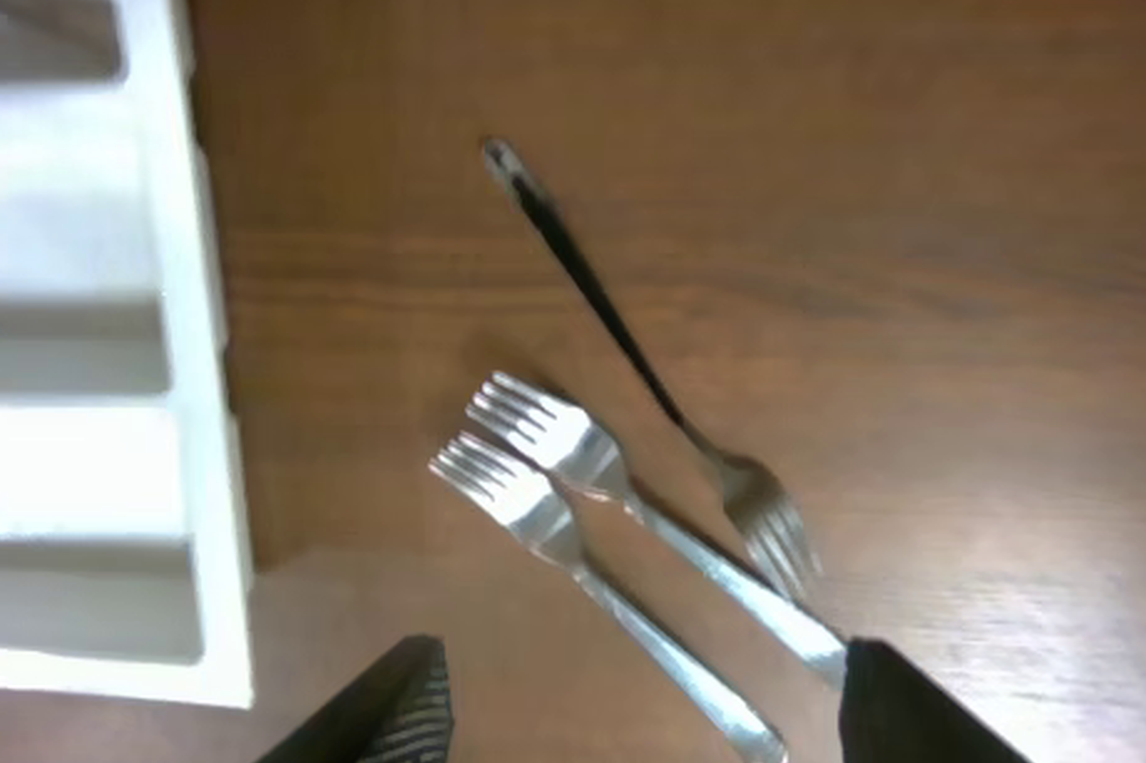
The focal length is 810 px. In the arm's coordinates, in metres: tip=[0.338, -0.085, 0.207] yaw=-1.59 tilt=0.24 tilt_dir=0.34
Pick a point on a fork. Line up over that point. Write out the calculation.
Fork: pixel (485, 473)
Going straight down, the gripper lands at: (689, 359)
Gap right in the image ≈ -0.081 m
Gap up in the image ≈ -0.048 m
Image right, in the arm's axes = (cos(yaw), sin(yaw)) = (cos(-1.59), sin(-1.59)) = (-0.019, -1.000)
Image up, in the arm's axes = (-sin(yaw), cos(yaw)) = (1.000, -0.019)
Move = gap right * image right + gap up * image up = -0.081 * (-0.019, -1.000) + (-0.048) * (1.000, -0.019) = (-0.046, 0.082) m
Target = tip + move = (0.338, -0.085) + (-0.046, 0.082) = (0.292, -0.003) m
Distance to move = sqrt((-0.046)^2 + 0.082^2) = 0.094 m
Lined up to begin with (within 0.02 m)? 0.094 >= 0.02, so no
